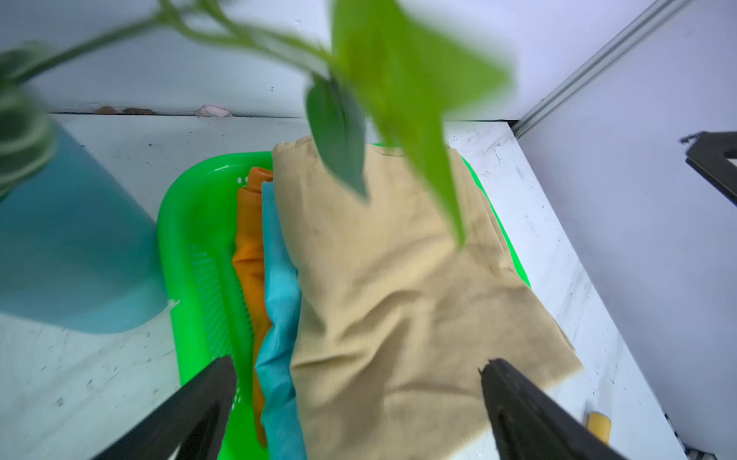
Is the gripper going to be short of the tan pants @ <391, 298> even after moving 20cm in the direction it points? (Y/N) N.
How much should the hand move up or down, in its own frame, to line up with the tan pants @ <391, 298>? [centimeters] Down: 6.2cm.
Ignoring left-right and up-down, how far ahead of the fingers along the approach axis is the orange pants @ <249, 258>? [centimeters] About 17.6cm.
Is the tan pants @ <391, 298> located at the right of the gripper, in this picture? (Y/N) Y.
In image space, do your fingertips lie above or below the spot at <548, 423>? Above.
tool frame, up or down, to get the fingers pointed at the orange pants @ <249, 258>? Down.
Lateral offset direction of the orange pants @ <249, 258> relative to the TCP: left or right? Left.
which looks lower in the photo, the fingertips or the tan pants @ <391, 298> The fingertips.
